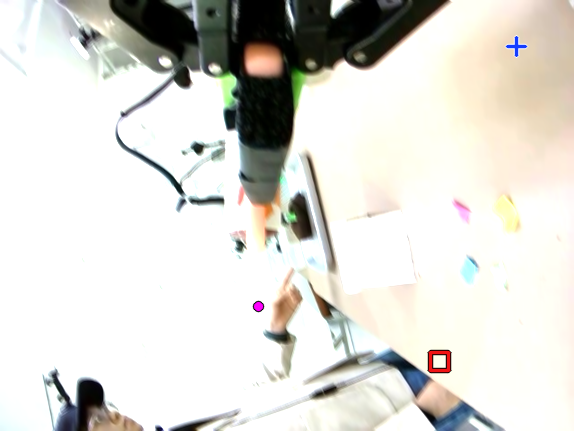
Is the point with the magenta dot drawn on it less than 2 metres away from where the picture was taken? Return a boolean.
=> false
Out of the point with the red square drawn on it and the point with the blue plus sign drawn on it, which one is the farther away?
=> point with the red square drawn on it
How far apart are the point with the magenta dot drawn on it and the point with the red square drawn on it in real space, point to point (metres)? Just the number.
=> 3.67
